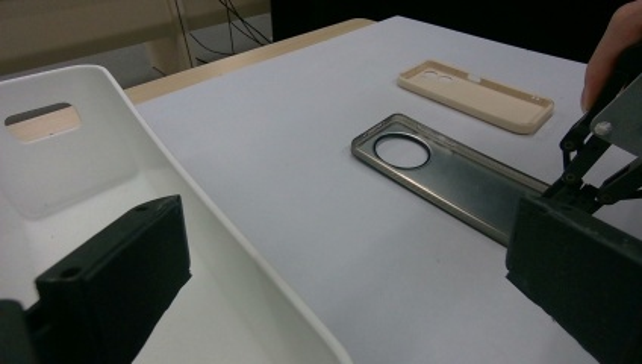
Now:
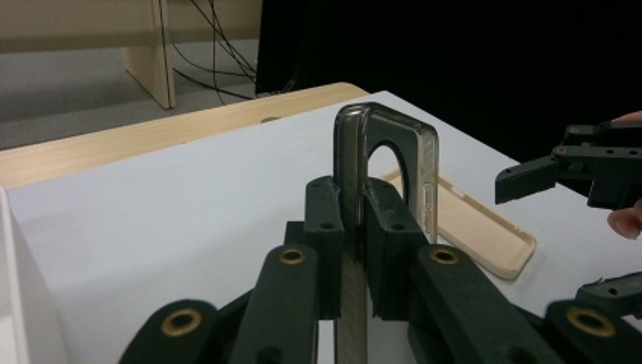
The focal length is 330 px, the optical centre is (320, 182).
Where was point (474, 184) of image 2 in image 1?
[488, 70]
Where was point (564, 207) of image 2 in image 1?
[581, 79]
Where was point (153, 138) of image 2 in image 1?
[194, 80]
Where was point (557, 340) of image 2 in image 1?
on the gripper
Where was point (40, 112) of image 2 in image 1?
hidden
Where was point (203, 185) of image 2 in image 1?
[243, 100]
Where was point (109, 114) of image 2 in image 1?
hidden
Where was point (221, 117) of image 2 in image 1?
[248, 58]
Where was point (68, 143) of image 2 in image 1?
[127, 92]
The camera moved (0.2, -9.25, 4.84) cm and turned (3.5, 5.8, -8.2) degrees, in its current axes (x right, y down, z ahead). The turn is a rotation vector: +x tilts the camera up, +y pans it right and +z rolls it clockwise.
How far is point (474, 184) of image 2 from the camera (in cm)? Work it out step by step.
In image 1: (488, 70)
Lens distortion: small
Without the rotation = (488, 70) rotated by (-3.5, -5.8, 8.2) degrees = (457, 118)
Disparity in y = 118 - 184 = -66 px
Pixels from centre = 118 - 182 = -64 px
Depth = (focal length * move down - pixels from centre * move ahead) / disparity = (330 * (-9.25) - (-64) * 4.84) / (-66) = (-3052.5 - (-309.76)) / (-66) = -2742.74 / (-66) = 41.6 cm
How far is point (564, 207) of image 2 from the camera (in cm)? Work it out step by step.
In image 1: (581, 79)
Lens distortion: small
Without the rotation = (581, 79) rotated by (-3.5, -5.8, 8.2) degrees = (537, 140)
Disparity in y = 140 - 207 = -67 px
Pixels from centre = 140 - 182 = -42 px
Depth = (focal length * move down - pixels from centre * move ahead) / disparity = (330 * (-9.25) - (-42) * 4.84) / (-67) = (-3052.5 - (-203.28)) / (-67) = -2849.22 / (-67) = 42.5 cm
